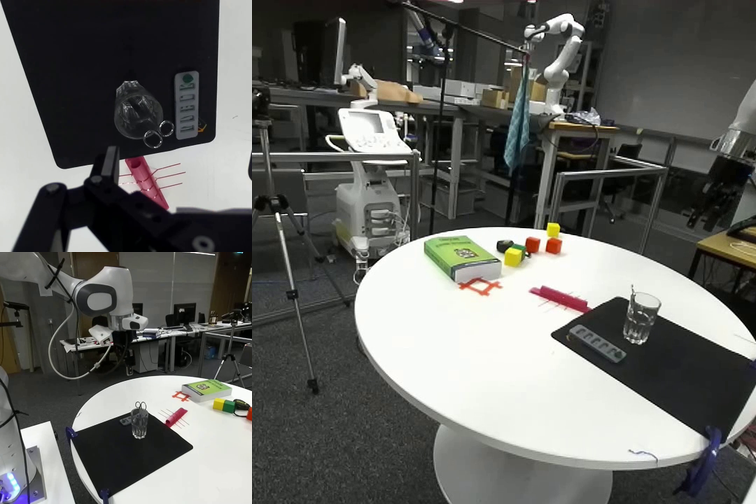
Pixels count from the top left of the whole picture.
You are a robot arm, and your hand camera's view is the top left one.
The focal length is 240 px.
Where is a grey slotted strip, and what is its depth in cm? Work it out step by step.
Location: (186, 104)
Endpoints: (186, 71), (186, 138)
Size in the image = 138 − 71 = 67 px
Actual size ≈ 14.9 cm
Depth = focal length × actual size ÷ size in the image = 240 × 14.9 ÷ 67 = 53.4 cm
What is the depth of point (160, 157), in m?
0.566
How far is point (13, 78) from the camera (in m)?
0.446
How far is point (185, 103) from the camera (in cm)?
50.4
